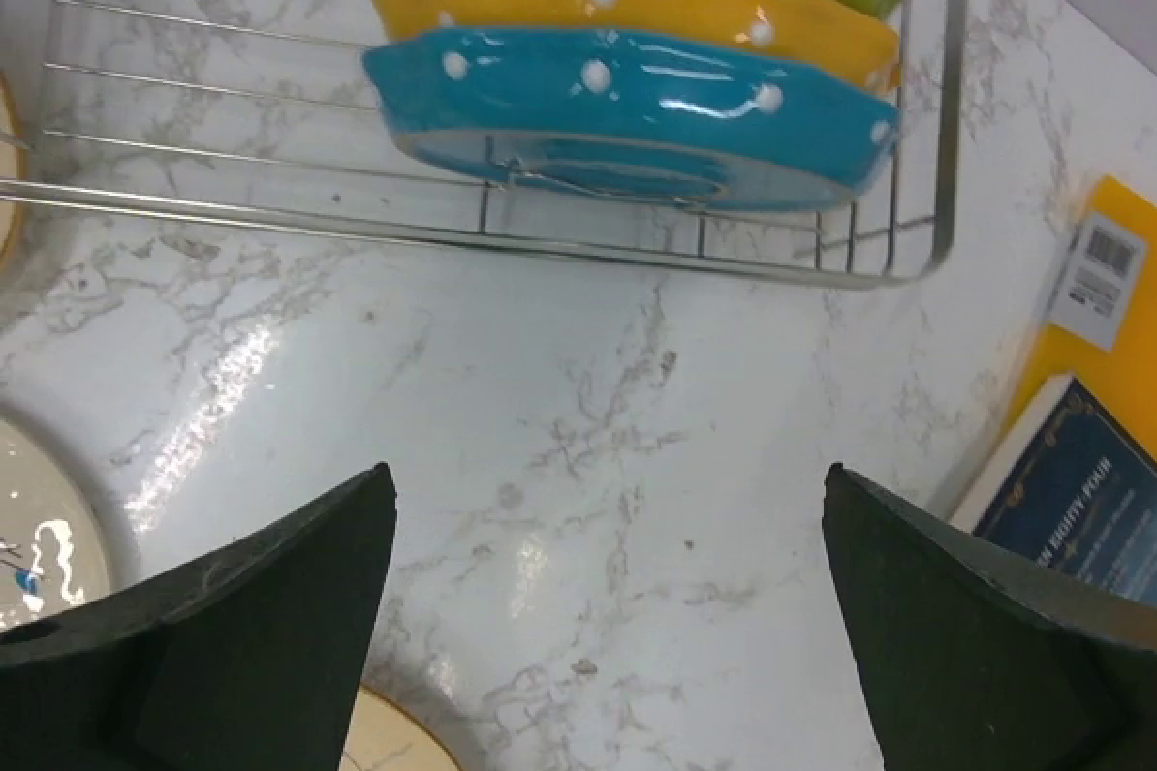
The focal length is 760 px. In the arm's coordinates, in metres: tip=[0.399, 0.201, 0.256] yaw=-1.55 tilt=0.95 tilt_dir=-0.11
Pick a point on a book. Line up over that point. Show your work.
Book: at (1070, 493)
Spot straight below the gripper: (526, 458)
Gap right in the picture ≈ 0.286 m
Gap up in the picture ≈ -0.020 m
Picture right, in the arm's axes = (cos(yaw), sin(yaw)) = (cos(-1.55), sin(-1.55)) = (0.021, -1.000)
Picture up, in the arm's axes = (-sin(yaw), cos(yaw)) = (1.000, 0.021)
Move = gap right · picture right + gap up · picture up = 0.286 · (0.021, -1.000) + (-0.020) · (1.000, 0.021) = (-0.014, -0.286) m
Goal = tip + move = (0.399, 0.201) + (-0.014, -0.286) = (0.385, -0.085) m
Length of the move = √((-0.014)² + (-0.286)²) = 0.286 m
Lined up before moving (within 0.02 m)? 0.286 ≥ 0.02, so no
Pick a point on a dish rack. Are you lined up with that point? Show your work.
Dish rack: at (204, 92)
Spot straight below the gripper: (526, 458)
Gap right in the picture ≈ -0.157 m
Gap up in the picture ≈ 0.177 m
Picture right, in the arm's axes = (cos(yaw), sin(yaw)) = (cos(-1.55), sin(-1.55)) = (0.021, -1.000)
Picture up, in the arm's axes = (-sin(yaw), cos(yaw)) = (1.000, 0.021)
Move = gap right · picture right + gap up · picture up = -0.157 · (0.021, -1.000) + 0.177 · (1.000, 0.021) = (0.174, 0.161) m
Goal = tip + move = (0.399, 0.201) + (0.174, 0.161) = (0.573, 0.362) m
Length of the move = √(0.174² + 0.161²) = 0.237 m
Lined up (within 0.02 m)? 0.237 ≥ 0.02, so no
